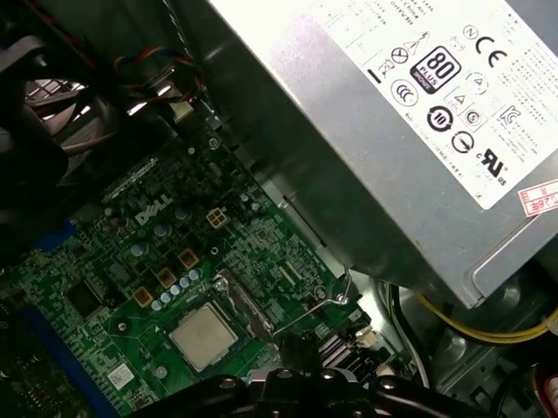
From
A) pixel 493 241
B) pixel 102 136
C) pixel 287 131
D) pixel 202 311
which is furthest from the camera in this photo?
pixel 202 311

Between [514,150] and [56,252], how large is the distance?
0.248m

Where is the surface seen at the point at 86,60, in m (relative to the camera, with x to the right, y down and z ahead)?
(-0.078, -0.062, 0.138)

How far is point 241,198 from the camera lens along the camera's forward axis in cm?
21.7

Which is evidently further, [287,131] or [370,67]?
[287,131]

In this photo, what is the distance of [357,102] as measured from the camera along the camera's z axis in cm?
8.8

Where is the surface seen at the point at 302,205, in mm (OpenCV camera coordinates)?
(13, -4, 201)

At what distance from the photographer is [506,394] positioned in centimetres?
22.0

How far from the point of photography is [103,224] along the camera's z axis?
221 mm

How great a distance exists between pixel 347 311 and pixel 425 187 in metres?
0.154

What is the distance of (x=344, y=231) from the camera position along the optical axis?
0.482 ft

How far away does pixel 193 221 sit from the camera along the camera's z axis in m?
0.226

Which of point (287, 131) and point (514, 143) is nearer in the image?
point (514, 143)

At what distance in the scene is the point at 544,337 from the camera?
21.1 centimetres

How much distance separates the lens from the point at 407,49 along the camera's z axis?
8.9 centimetres

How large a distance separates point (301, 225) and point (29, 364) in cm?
17.5

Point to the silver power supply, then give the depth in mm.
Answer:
(410,131), 87 mm

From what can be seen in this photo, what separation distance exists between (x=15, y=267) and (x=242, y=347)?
0.510ft
